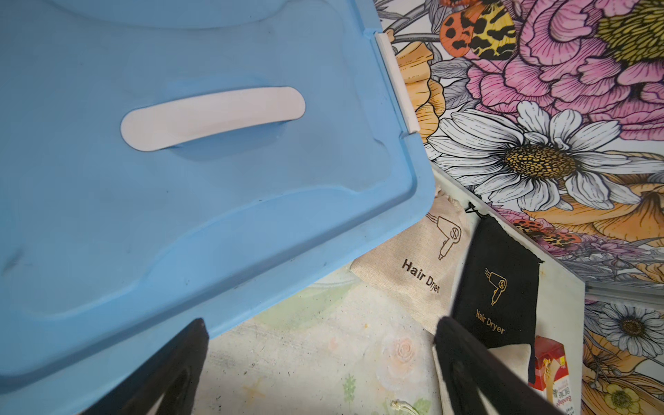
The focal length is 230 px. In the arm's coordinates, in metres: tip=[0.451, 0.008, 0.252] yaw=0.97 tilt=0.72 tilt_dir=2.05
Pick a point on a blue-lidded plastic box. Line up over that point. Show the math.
Blue-lidded plastic box: pixel (144, 241)
Going straight down, the gripper lands at: (287, 297)
Offset right in the image ≈ -0.081 m
Offset up in the image ≈ 0.034 m
Image right, in the arm's axes = (cos(yaw), sin(yaw)) = (cos(0.97), sin(0.97)) = (0.565, 0.825)
Image up, in the arm's axes = (-sin(yaw), cos(yaw)) = (-0.825, 0.565)
Move = offset right × image right + offset up × image up = -0.081 × (0.565, 0.825) + 0.034 × (-0.825, 0.565) = (-0.074, -0.048) m
Goal = tip + move = (0.451, 0.008) + (-0.074, -0.048) = (0.377, -0.040) m
Length of the move = √((-0.074)² + (-0.048)²) = 0.088 m
Lined up to begin with (within 0.02 m)? 0.088 ≥ 0.02, so no
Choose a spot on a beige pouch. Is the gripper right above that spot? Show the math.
Beige pouch: pixel (411, 267)
Going straight down, the gripper lands at: (287, 297)
Offset right in the image ≈ 0.209 m
Offset up in the image ≈ -0.002 m
Image right, in the arm's axes = (cos(yaw), sin(yaw)) = (cos(0.97), sin(0.97)) = (0.565, 0.825)
Image up, in the arm's axes = (-sin(yaw), cos(yaw)) = (-0.825, 0.565)
Move = offset right × image right + offset up × image up = 0.209 × (0.565, 0.825) + (-0.002) × (-0.825, 0.565) = (0.120, 0.171) m
Goal = tip + move = (0.451, 0.008) + (0.120, 0.171) = (0.571, 0.179) m
Length of the move = √(0.120² + 0.171²) = 0.209 m
Lined up (within 0.02 m)? 0.209 ≥ 0.02, so no
